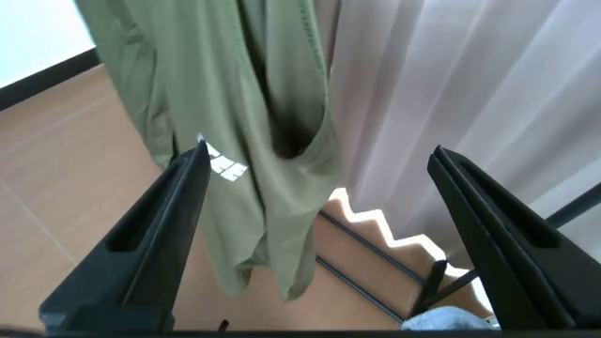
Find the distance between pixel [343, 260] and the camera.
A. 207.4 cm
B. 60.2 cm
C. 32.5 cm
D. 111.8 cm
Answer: D
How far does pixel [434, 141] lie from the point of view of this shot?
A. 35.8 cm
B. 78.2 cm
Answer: B
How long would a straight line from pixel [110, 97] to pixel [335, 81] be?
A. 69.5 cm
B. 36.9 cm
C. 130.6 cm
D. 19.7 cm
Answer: C
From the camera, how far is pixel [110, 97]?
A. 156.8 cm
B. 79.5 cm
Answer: A
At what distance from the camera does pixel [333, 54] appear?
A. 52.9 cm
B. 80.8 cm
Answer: B
